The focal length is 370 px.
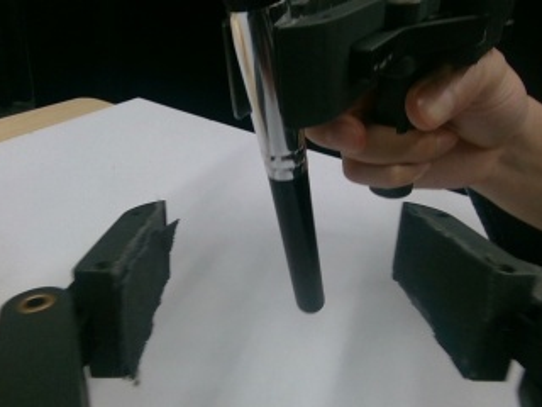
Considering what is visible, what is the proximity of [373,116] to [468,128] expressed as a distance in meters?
0.05

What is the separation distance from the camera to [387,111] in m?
0.17

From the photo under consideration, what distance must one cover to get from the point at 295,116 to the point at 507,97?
0.13 meters

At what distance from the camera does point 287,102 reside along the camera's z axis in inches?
3.37

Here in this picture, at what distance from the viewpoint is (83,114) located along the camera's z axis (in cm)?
50.8

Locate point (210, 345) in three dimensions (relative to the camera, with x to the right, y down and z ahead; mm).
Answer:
(-36, 85, 218)

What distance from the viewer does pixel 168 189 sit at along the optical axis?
353 millimetres

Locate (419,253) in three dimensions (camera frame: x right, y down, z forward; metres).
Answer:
(0.037, 0.013, 0.094)

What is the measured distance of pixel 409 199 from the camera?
43.1 centimetres

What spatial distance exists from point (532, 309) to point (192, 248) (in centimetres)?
24.3

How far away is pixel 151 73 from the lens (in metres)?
1.14

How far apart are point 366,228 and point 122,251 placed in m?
0.32

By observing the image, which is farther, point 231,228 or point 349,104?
point 231,228

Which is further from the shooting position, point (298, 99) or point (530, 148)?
point (530, 148)

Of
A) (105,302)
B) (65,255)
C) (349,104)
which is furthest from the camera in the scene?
(65,255)

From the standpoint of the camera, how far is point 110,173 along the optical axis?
0.36m

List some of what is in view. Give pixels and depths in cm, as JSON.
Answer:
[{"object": "black handle", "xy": [295, 243], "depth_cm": 12.2}]

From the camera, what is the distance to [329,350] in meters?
0.23
